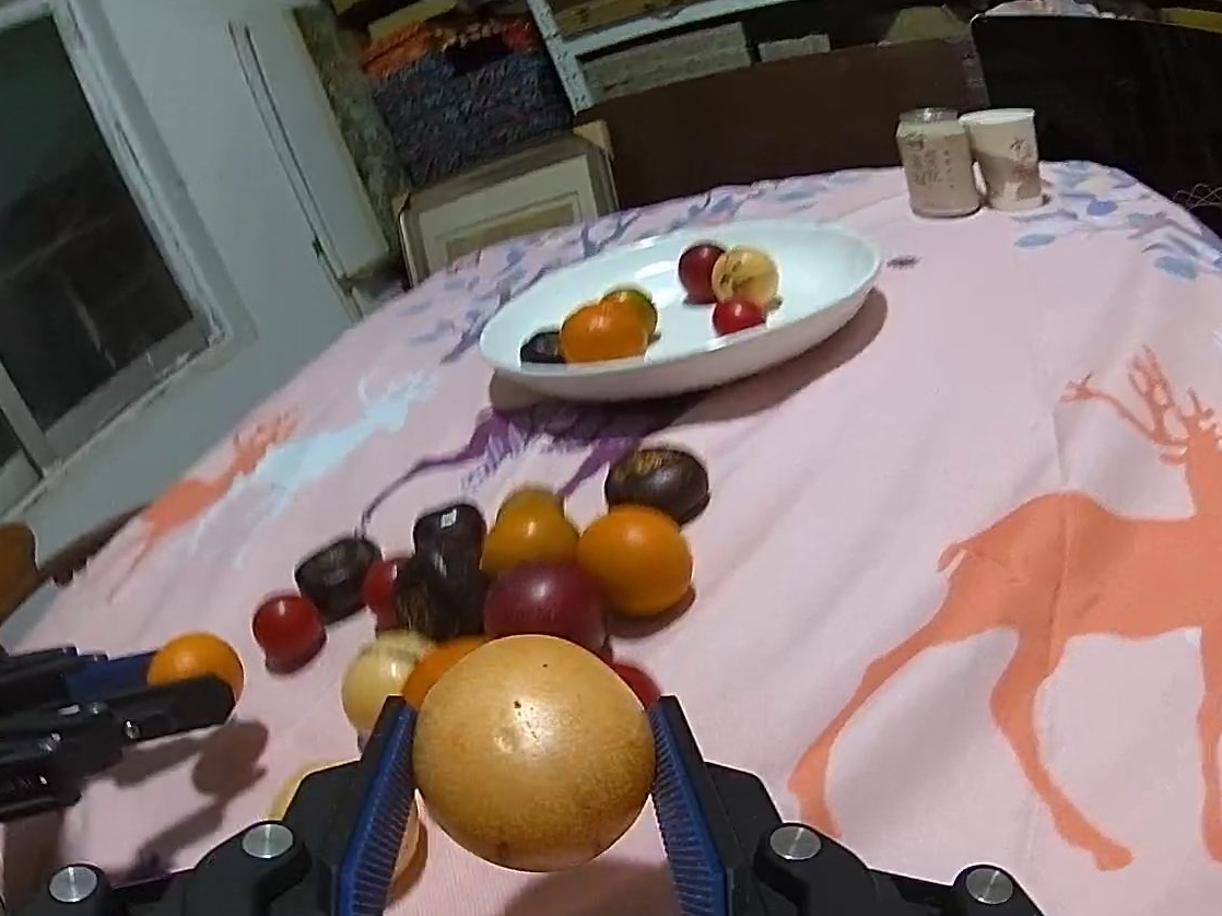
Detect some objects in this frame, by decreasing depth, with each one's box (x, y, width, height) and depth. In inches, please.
1. red cherry tomato: [678, 243, 48, 60], 15.9 in
2. white plate: [480, 220, 400, 181], 14.9 in
3. white paper cup: [961, 108, 83, 103], 14.7 in
4. red cherry tomato: [712, 300, 53, 36], 13.1 in
5. dark brown chestnut: [294, 536, 86, 87], 11.2 in
6. dark brown chestnut: [412, 502, 75, 63], 11.1 in
7. red cherry tomato: [251, 594, 75, 77], 10.5 in
8. red cherry tomato: [362, 557, 44, 72], 10.4 in
9. dark brown chestnut: [604, 445, 105, 79], 10.0 in
10. dark brown chestnut: [392, 548, 97, 94], 8.9 in

